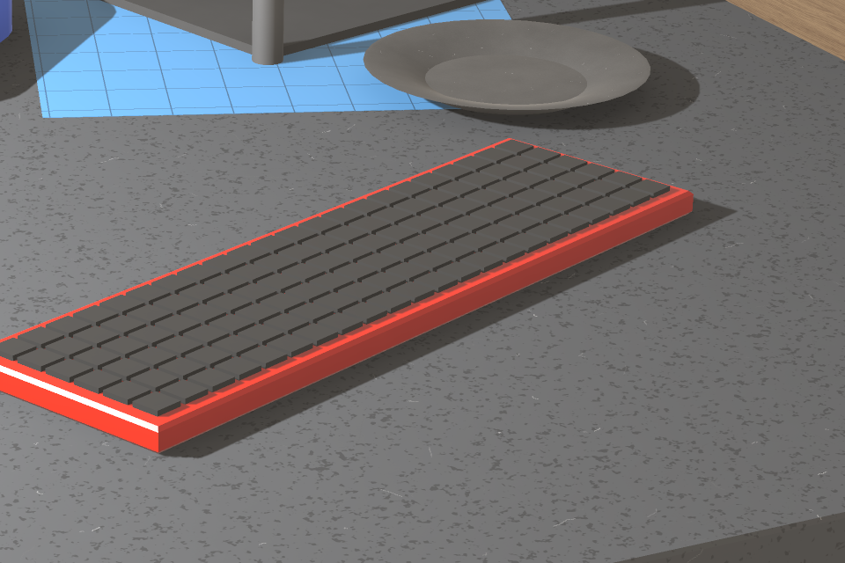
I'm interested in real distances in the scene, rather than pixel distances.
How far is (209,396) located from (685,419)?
22.9cm

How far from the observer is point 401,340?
1.68 metres

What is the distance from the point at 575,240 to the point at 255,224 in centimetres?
17.9

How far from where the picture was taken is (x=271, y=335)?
1.65 meters

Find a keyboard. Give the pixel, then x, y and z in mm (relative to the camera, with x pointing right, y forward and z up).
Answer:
[326,292], at (-48, 1701, -6)

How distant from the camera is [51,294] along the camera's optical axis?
173.0 cm

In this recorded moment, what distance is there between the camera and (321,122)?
6.533ft

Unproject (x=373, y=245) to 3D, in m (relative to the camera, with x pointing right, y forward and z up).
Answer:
(-0.026, 1.762, 0.019)

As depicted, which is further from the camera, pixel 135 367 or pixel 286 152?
pixel 286 152

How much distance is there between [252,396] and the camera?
1.60 m

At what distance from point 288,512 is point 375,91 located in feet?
1.94

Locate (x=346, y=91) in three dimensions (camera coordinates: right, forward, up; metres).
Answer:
(-0.047, 2.046, 0.116)

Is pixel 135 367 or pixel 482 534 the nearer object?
pixel 482 534

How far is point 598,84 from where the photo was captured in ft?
6.72

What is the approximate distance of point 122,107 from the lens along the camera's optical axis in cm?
200.4

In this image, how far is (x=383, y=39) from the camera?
209.4cm

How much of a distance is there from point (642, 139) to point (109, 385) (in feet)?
1.65
